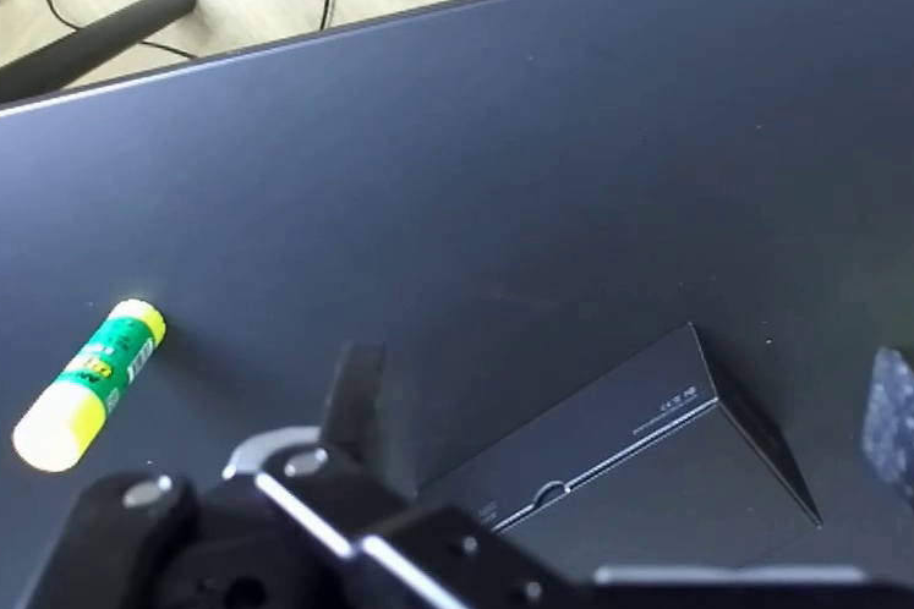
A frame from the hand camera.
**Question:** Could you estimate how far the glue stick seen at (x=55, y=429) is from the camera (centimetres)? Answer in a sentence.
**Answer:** The depth is 40.7 centimetres.

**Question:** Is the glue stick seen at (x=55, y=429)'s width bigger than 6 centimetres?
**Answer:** No.

